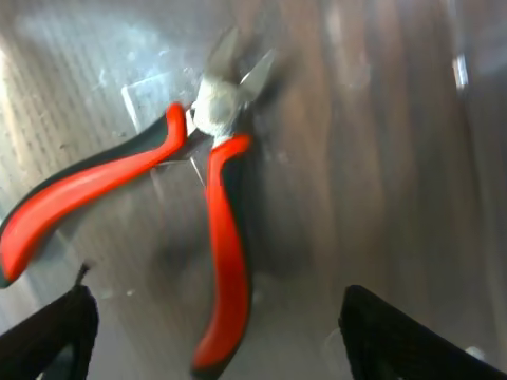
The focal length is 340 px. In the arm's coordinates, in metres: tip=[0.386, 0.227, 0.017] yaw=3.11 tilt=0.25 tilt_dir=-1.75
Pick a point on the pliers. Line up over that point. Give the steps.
Pliers: at (220, 211)
Going straight down, the gripper lands at: (214, 283)
Error right in the picture ≈ 0.002 m
Error up in the picture ≈ 0.025 m
Picture right, in the arm's axes = (cos(yaw), sin(yaw)) = (cos(3.11), sin(3.11)) = (-1.000, 0.032)
Picture up, in the arm's axes = (-sin(yaw), cos(yaw)) = (-0.032, -1.000)
Move = error right * picture right + error up * picture up = 0.002 * (-1.000, 0.032) + 0.025 * (-0.032, -1.000) = (-0.003, -0.025) m
New position = tip + move = (0.386, 0.227) + (-0.003, -0.025) = (0.383, 0.202) m
Length of the move = sqrt((-0.003)^2 + (-0.025)^2) = 0.025 m
Lined up already (within 0.02 m)? 0.025 >= 0.02, so no
